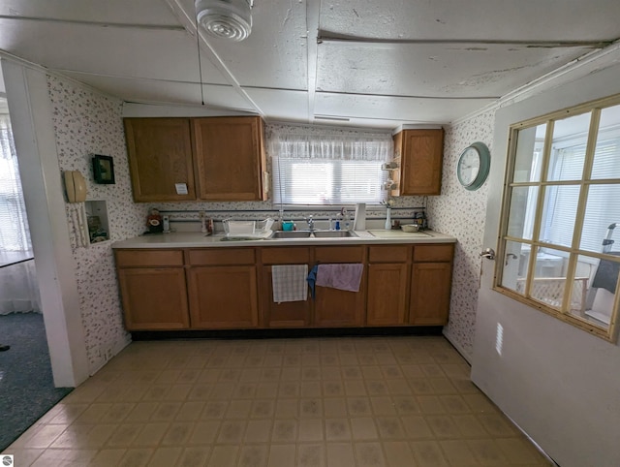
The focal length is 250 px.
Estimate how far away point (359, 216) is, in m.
2.72
